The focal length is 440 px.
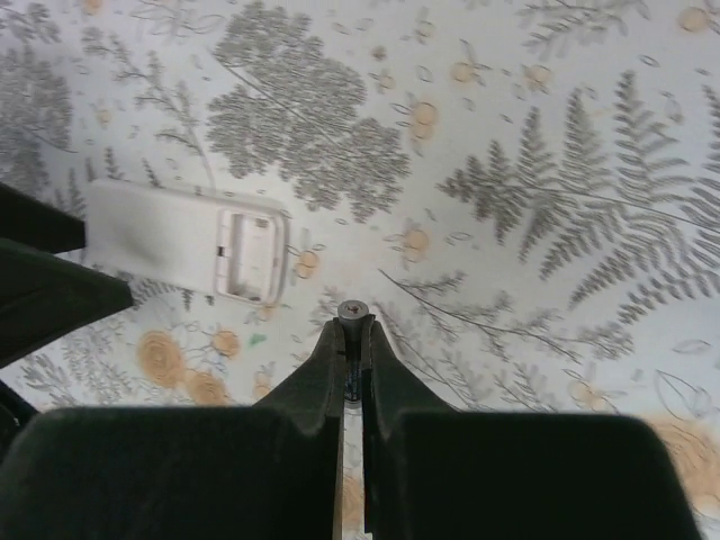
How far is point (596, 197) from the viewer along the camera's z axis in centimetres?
19.0

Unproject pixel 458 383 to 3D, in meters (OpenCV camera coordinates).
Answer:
(0.050, 0.055, 0.226)

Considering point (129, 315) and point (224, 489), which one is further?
point (129, 315)

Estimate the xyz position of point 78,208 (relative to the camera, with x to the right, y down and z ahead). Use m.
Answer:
(-0.191, -0.045, 0.296)

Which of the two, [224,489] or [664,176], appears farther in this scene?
[664,176]

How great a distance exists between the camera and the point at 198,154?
25.5cm

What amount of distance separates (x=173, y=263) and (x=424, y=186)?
16.4cm

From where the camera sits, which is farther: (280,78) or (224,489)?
(280,78)

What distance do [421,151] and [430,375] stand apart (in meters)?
0.11

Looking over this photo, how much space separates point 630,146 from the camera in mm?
183

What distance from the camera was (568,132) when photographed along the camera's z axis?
18.9cm

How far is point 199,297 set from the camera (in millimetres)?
273

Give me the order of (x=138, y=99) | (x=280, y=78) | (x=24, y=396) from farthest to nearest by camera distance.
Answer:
(x=24, y=396) > (x=138, y=99) > (x=280, y=78)

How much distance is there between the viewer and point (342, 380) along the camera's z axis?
3.76 inches

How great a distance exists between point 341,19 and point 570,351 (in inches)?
7.60

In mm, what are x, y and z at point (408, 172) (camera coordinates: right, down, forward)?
(24, -50, 216)

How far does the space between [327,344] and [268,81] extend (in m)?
0.17

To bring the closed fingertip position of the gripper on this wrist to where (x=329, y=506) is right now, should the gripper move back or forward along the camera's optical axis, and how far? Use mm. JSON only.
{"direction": "back", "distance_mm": 87}

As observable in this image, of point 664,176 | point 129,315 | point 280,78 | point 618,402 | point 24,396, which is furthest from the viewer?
point 24,396

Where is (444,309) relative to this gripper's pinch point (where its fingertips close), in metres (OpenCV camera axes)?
(0.044, -0.002, 0.073)

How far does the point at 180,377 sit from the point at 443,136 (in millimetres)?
222

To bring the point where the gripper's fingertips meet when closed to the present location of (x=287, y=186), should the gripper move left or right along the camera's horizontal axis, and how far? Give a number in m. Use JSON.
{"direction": "left", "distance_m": 0.038}

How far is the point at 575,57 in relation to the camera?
18.4 centimetres

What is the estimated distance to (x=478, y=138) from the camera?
20.2cm

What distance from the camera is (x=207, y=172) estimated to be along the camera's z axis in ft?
0.84

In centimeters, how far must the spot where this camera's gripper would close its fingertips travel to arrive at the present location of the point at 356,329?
1.6
